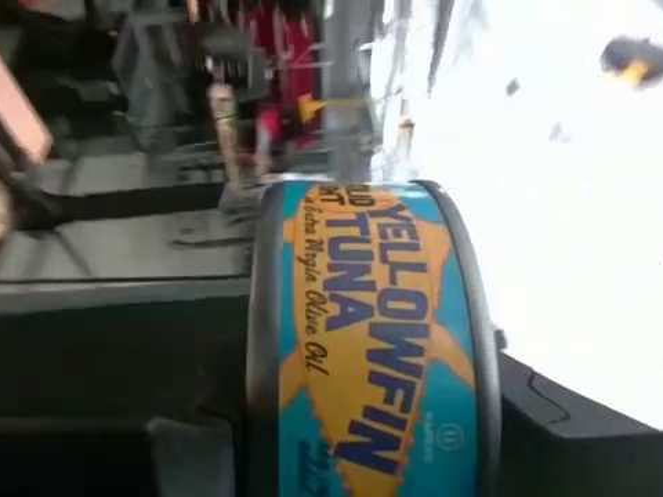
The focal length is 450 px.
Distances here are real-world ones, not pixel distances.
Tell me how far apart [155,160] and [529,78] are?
113.23 inches

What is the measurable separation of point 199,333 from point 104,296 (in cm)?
38.6

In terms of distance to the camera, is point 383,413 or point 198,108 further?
point 198,108

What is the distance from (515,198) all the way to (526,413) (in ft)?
12.314

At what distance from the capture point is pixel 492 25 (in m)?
3.558

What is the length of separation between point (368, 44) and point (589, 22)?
7.833 ft

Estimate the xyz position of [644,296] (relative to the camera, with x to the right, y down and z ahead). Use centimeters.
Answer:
(163.3, 25.0, 240.9)

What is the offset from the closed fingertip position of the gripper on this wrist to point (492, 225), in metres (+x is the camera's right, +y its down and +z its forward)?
(1.375, -0.215, 3.817)

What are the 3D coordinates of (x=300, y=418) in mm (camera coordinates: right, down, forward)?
(-5, 26, 68)

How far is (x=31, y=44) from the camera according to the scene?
6.462ft

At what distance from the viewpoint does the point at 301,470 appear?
68 mm

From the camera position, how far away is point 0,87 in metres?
0.700

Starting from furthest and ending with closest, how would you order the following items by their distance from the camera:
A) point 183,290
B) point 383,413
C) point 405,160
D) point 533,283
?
point 405,160 → point 533,283 → point 183,290 → point 383,413

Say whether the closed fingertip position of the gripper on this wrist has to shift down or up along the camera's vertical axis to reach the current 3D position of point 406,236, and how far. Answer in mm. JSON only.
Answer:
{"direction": "up", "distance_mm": 21}

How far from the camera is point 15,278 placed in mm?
1860

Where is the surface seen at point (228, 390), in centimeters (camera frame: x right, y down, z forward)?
(-1.5, 2.1, 6.5)

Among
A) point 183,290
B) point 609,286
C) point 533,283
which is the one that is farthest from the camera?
point 533,283

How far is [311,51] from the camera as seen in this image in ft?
14.208

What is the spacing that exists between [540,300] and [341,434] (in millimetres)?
3628

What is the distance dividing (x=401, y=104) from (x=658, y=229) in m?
3.079

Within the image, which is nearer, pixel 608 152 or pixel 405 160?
pixel 608 152

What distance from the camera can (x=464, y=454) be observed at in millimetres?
70

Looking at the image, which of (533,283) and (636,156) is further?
(533,283)

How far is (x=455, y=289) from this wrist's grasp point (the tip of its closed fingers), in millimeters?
38

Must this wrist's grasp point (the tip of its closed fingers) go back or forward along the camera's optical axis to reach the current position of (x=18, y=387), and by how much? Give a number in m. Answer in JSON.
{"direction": "forward", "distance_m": 1.272}

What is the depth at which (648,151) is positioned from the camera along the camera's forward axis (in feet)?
7.487

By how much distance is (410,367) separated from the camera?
0.072 m
